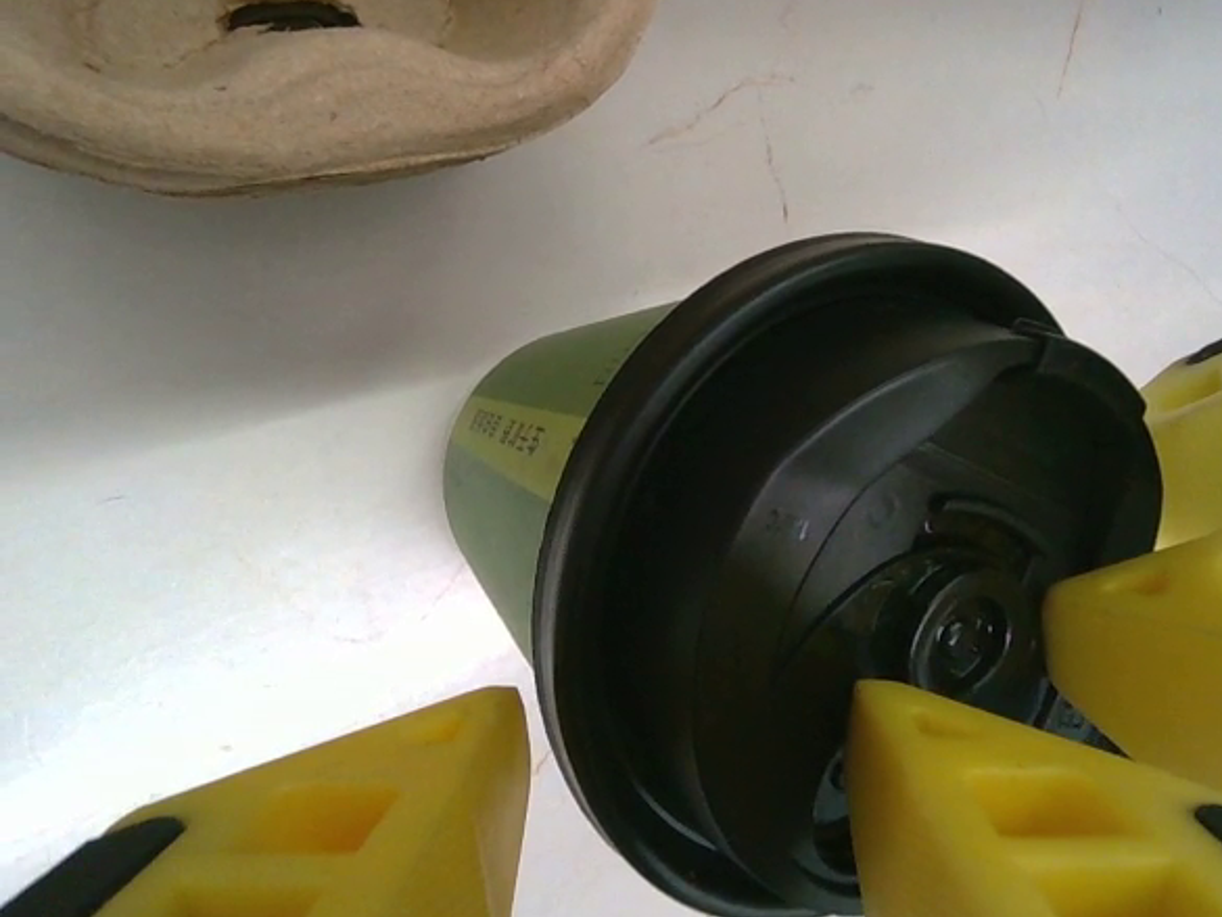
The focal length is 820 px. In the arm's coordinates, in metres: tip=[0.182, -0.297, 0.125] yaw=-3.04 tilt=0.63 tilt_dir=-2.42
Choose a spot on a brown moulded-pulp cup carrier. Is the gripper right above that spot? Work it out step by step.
Brown moulded-pulp cup carrier: pixel (314, 49)
Spot straight below the gripper: (683, 728)
Gap right in the image: about -0.030 m
Gap up in the image: about 0.083 m
Image right, in the arm's axes = (cos(yaw), sin(yaw)) = (cos(-3.04), sin(-3.04)) = (-0.995, -0.101)
Image up, in the arm's axes = (-sin(yaw), cos(yaw)) = (0.101, -0.995)
Move = gap right * image right + gap up * image up = -0.030 * (-0.995, -0.101) + 0.083 * (0.101, -0.995) = (0.038, -0.080) m
Target = tip + move = (0.182, -0.297) + (0.038, -0.080) = (0.220, -0.377) m
Distance to move = sqrt(0.038^2 + (-0.080)^2) = 0.089 m
Lined up (within 0.02 m)? 0.089 >= 0.02, so no
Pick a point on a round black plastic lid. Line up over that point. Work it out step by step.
Round black plastic lid: pixel (836, 571)
Spot straight below the gripper: (683, 728)
Gap right in the image: about 0.014 m
Gap up in the image: about 0.019 m
Image right, in the arm's axes = (cos(yaw), sin(yaw)) = (cos(-3.04), sin(-3.04)) = (-0.995, -0.101)
Image up, in the arm's axes = (-sin(yaw), cos(yaw)) = (0.101, -0.995)
Move = gap right * image right + gap up * image up = 0.014 * (-0.995, -0.101) + 0.019 * (0.101, -0.995) = (-0.012, -0.020) m
Target = tip + move = (0.182, -0.297) + (-0.012, -0.020) = (0.170, -0.317) m
Distance to move = sqrt((-0.012)^2 + (-0.020)^2) = 0.023 m
Lined up already (within 0.02 m)? 0.023 >= 0.02, so no
